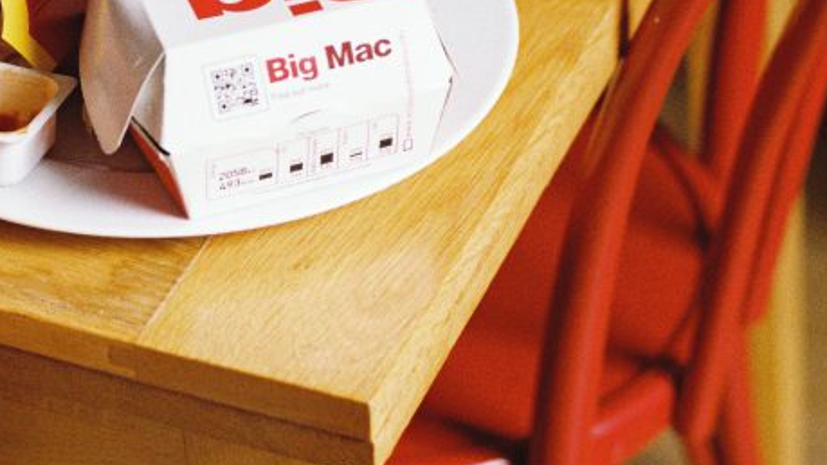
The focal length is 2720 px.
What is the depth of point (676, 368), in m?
1.343
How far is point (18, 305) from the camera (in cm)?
100.4
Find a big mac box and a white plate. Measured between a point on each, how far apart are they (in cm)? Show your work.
Big mac box: pixel (262, 44), depth ≈ 98.9 cm
White plate: pixel (125, 173), depth ≈ 104.3 cm
Offset in the image plane ≈ 7.2 cm
Depth offset = 104.3 − 98.9 = 5.4 cm
Total distance = √(offset in the image plane² + depth offset²) = √(7.2² + 5.4²) = 9.0 cm
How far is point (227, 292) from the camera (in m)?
1.005
